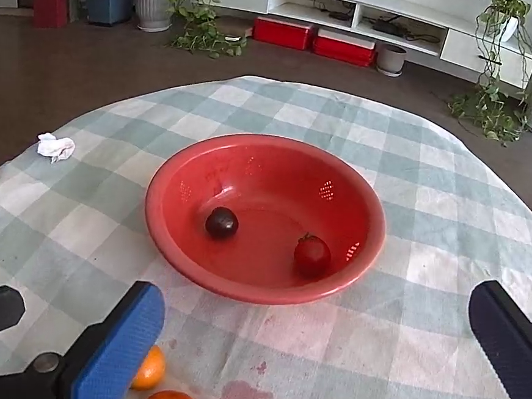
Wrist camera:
1. Would a line sliding down from the top of the photo reach the white tissue before the red cherry tomato at 312,256?
yes
2. Cutting away the image from the bottom up, is the white tissue gone before the red cherry tomato at 312,256?
no
3. If the white tissue is handed over to where the red cherry tomato at 312,256 sits, which way does it travel in the image, left or right?
right
4. Pushing the red cherry tomato at 312,256 over toward the white tissue: left or right, camera view?
left
